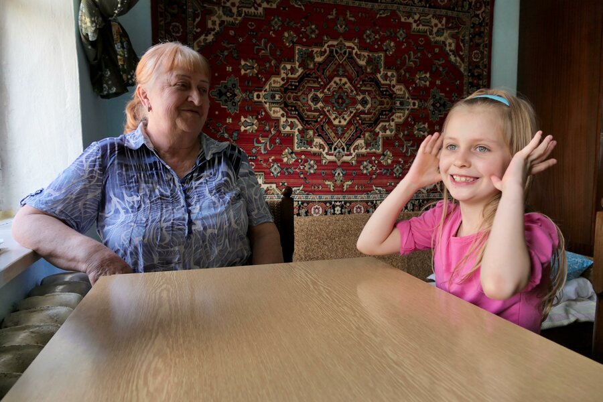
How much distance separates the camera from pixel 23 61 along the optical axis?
1.95 meters

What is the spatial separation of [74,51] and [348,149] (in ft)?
6.21

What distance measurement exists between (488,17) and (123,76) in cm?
282

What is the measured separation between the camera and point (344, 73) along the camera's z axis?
124 inches

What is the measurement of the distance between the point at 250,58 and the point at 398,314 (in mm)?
2575

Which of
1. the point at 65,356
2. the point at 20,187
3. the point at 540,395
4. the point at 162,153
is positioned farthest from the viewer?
the point at 20,187

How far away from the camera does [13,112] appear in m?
1.96

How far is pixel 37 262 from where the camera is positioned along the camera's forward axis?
1.77m

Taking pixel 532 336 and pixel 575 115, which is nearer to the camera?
pixel 532 336

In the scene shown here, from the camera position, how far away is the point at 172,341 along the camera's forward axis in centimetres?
63

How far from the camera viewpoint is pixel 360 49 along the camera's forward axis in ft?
10.3

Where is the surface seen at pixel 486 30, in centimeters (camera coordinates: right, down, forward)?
(149, -137, 340)

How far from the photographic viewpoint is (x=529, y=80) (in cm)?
329

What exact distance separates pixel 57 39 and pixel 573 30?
312cm

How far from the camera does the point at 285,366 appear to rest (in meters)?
0.54

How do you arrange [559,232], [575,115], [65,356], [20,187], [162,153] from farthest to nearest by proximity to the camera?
[575,115] > [20,187] > [162,153] > [559,232] > [65,356]

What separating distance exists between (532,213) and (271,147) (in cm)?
216

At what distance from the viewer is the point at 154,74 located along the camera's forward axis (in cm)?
160

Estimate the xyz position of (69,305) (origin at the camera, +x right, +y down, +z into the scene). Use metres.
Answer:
(-0.78, 0.35, 1.42)

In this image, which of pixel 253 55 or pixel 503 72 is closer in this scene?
pixel 253 55

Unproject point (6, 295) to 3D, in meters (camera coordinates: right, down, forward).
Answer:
(-1.01, 0.32, 1.44)

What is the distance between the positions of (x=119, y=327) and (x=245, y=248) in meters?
0.93

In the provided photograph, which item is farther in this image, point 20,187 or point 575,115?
point 575,115
